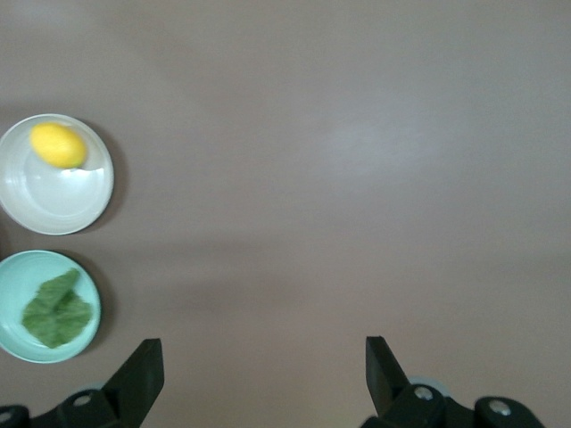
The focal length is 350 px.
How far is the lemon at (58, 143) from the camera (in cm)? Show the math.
Real size ≈ 6.4 cm
Opposite edges: (51, 165), (65, 126)
Size in the image = √((65 − 51)² + (165 − 126)²) = 41 px
Distance from the camera = focal length × real size / size in the image = 350 × 6.4 / 41 = 54.6 cm
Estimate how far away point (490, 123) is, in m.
0.564
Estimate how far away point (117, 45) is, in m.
0.558
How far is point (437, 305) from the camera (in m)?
0.595
